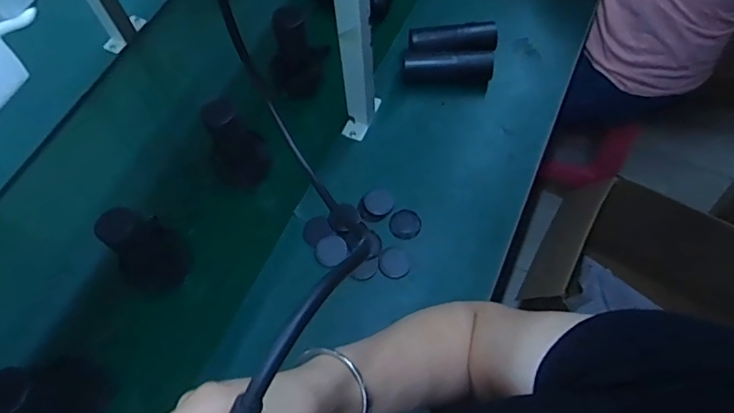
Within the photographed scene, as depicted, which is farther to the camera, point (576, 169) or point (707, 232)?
point (576, 169)

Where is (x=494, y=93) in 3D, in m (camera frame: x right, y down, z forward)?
(0.233, -0.207, 0.919)

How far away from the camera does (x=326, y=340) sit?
2.474 ft

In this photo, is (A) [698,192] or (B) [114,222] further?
(A) [698,192]

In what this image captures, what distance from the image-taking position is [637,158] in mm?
1770

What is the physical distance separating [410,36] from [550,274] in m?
0.735

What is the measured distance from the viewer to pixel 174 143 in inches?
43.08

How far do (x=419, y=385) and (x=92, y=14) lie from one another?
96.1 cm

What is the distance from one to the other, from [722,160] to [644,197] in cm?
52.4

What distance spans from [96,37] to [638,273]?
1.519 metres

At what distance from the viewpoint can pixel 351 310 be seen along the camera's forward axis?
0.770 m

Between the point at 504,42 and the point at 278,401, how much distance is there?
85.0 cm

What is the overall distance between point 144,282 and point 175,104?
0.512 m

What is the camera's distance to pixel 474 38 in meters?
0.924

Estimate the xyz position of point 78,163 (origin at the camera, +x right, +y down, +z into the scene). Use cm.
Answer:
(-55.4, -8.2, 96.4)

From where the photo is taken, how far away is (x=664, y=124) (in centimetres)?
165.2

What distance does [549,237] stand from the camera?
4.278 ft

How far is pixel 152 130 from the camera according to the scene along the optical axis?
1.103 metres

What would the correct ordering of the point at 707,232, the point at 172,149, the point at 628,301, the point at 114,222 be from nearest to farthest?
the point at 114,222
the point at 172,149
the point at 707,232
the point at 628,301

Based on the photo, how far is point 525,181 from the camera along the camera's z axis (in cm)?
82.7

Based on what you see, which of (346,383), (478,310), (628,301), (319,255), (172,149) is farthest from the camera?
(628,301)

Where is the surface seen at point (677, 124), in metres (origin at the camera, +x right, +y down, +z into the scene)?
(1.002, -0.263, 1.622)
